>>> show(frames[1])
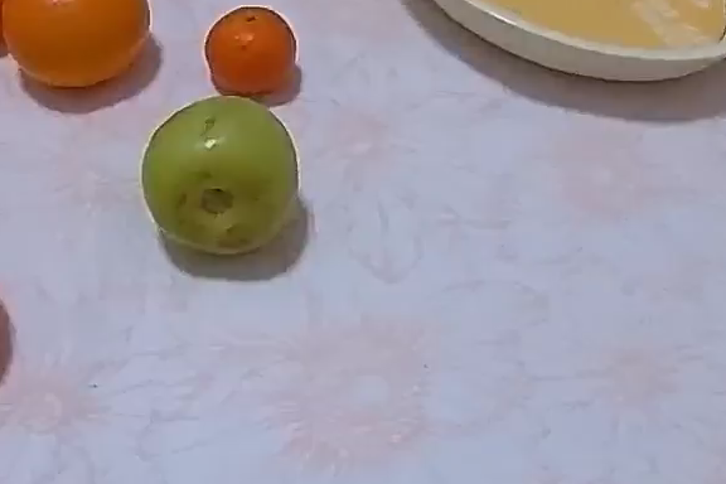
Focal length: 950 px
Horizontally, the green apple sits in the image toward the left.
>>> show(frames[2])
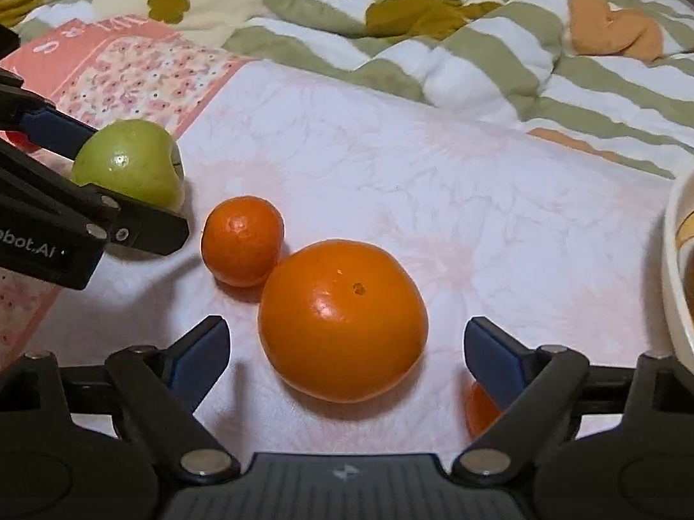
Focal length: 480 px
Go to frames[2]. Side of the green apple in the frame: left.
